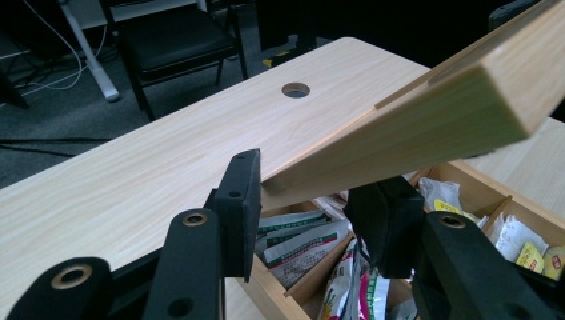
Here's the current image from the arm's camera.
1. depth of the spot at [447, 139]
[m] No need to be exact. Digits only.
0.05
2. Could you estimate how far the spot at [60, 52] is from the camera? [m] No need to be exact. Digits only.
1.72
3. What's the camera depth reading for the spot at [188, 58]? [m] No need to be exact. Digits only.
1.04
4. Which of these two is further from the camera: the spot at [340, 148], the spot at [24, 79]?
spot at [24, 79]
